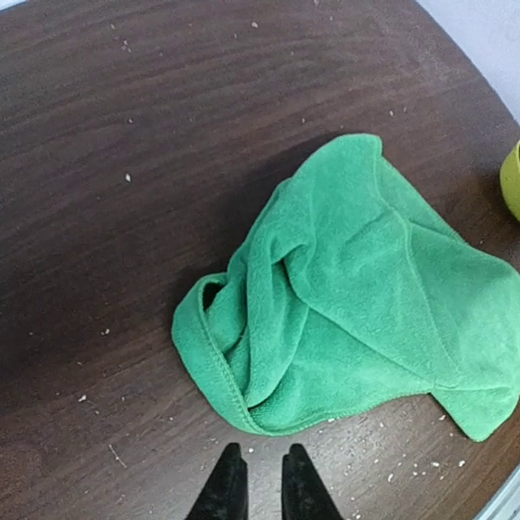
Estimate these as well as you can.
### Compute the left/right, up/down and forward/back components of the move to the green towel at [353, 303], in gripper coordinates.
Right: 2.3 inches; down: 1.2 inches; forward: 5.7 inches

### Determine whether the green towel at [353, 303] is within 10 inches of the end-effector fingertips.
Yes

